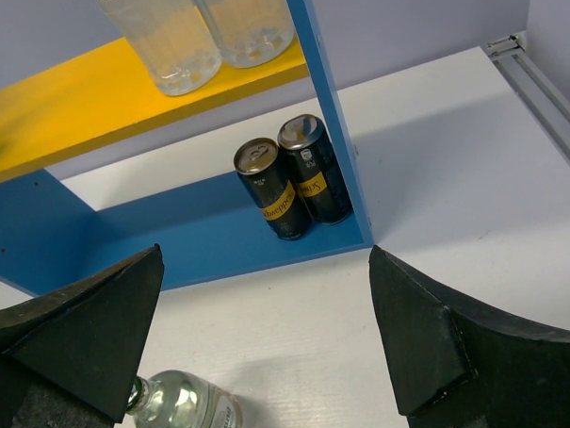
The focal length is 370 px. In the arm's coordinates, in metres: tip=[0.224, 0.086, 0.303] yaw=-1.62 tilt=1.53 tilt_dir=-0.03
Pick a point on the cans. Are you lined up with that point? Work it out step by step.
Cans: pixel (293, 181)
Where the gripper would land if it went straight down: (378, 399)
Error right in the picture ~ -0.052 m
Error up in the picture ~ 0.224 m
Picture right, in the arm's axes = (cos(yaw), sin(yaw)) = (cos(-1.62), sin(-1.62)) = (-0.049, -0.999)
Picture up, in the arm's axes = (-sin(yaw), cos(yaw)) = (0.999, -0.049)
Move = error right * picture right + error up * picture up = -0.052 * (-0.049, -0.999) + 0.224 * (0.999, -0.049) = (0.226, 0.041) m
Goal = tip + move = (0.224, 0.086) + (0.226, 0.041) = (0.450, 0.127) m
Length of the move = sqrt(0.226**2 + 0.041**2) = 0.230 m
Lined up (within 0.02 m)? 0.230 >= 0.02, so no
